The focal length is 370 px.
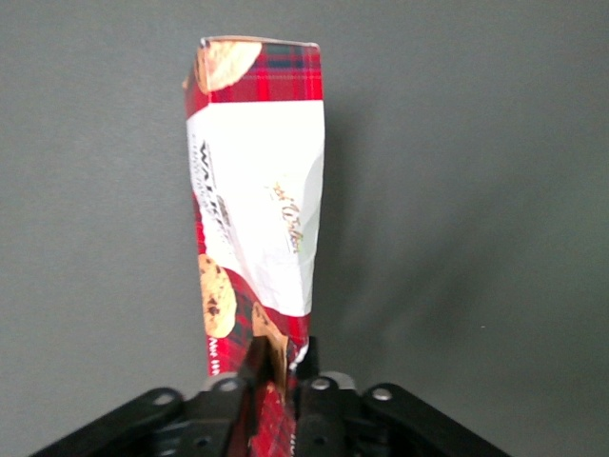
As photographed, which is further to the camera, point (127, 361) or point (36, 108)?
point (127, 361)

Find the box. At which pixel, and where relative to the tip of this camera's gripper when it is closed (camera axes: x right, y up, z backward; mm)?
(258,200), offset (-5, 64, 35)

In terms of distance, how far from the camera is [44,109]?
196 millimetres

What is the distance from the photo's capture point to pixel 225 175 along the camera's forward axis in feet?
0.418

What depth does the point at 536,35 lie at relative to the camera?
20.1 centimetres

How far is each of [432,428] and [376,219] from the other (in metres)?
0.135

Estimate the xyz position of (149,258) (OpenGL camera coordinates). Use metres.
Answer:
(-0.091, -0.014, -0.212)

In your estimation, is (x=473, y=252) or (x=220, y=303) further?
(x=473, y=252)

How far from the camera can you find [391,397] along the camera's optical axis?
10.6 cm

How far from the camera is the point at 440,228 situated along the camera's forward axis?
0.712 ft

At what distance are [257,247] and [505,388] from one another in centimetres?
20.2

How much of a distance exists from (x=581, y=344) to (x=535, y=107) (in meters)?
0.151

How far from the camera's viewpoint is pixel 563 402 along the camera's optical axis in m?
0.240

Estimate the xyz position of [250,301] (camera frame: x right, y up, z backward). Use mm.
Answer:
(-23, -28, -151)

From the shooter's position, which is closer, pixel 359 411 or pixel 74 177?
pixel 359 411

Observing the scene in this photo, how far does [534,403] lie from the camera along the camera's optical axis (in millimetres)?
239

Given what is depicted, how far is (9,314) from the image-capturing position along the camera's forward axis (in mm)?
214

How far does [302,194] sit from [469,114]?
13.4 cm
